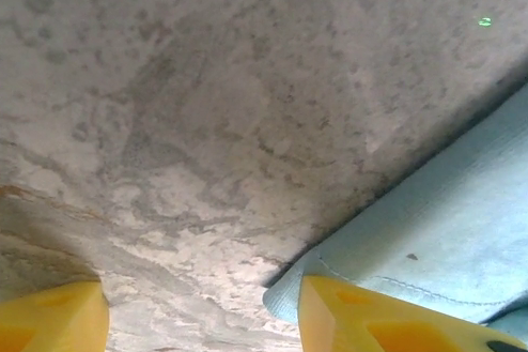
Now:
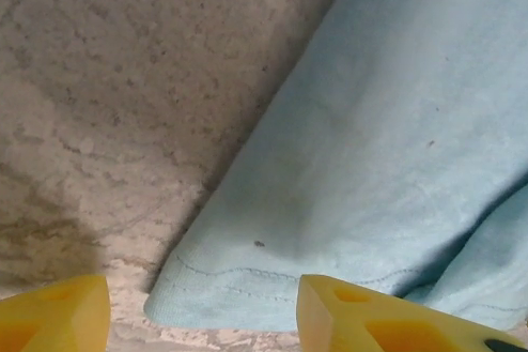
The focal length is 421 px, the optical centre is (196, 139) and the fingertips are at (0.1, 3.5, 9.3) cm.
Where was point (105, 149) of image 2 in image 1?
[299, 151]
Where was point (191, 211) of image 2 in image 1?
[350, 218]
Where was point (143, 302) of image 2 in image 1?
[261, 295]
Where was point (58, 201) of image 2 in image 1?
[228, 199]
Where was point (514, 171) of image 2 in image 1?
out of view
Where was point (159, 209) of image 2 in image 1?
[322, 213]
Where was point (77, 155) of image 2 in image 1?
[268, 156]
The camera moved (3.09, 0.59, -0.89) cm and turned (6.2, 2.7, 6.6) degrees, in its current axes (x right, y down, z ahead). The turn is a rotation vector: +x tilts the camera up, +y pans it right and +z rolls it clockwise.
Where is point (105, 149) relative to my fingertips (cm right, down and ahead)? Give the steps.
In image 1: (299, 151)
Lens distortion: small
With the camera's turn undone = (299, 151) rotated by (-6.2, -2.7, -6.6) degrees = (282, 186)
Shift in x = 282 - 105 = 177 px
Pixels from centre = 282 - 196 = 86 px
Depth = (focal length * move right - pixels from centre * move ahead) / shift = (421 * 3.09 - 86 * (-0.89)) / 177 = (1300.89 - (-76.54)) / 177 = 1377.43 / 177 = 7.8 cm
Right of the camera = (x - centre x) * depth / focal length = (105 - 196) * 7.8 / 421 = -1.7 cm
Down from the camera = (y - centre y) * depth / focal length = (149 - 139) * 7.8 / 421 = 0.2 cm
Offset = (right, down, depth) - fingertips = (-1.7, 0.2, 7.8) - (0.1, 3.5, 9.3) = (-1.8, -3.3, -1.5) cm
If I closed now, would that point be between the fingertips? no
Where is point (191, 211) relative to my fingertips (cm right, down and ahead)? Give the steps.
In image 1: (350, 218)
Lens distortion: small
With the camera's turn undone = (350, 218) rotated by (-6.2, -2.7, -6.6) degrees = (342, 247)
Shift in x = 342 - 191 = 151 px
Pixels from centre = 342 - 196 = 146 px
Depth = (focal length * move right - pixels from centre * move ahead) / shift = (421 * 3.09 - 146 * (-0.89)) / 151 = (1300.89 - (-129.94)) / 151 = 1430.83 / 151 = 9.5 cm
Right of the camera = (x - centre x) * depth / focal length = (191 - 196) * 9.5 / 421 = -0.1 cm
Down from the camera = (y - centre y) * depth / focal length = (211 - 139) * 9.5 / 421 = 1.6 cm
Offset = (right, down, depth) - fingertips = (-0.1, 1.6, 9.5) - (0.1, 3.5, 9.3) = (-0.2, -1.9, 0.2) cm
If I closed now, would that point be between the fingertips? maybe
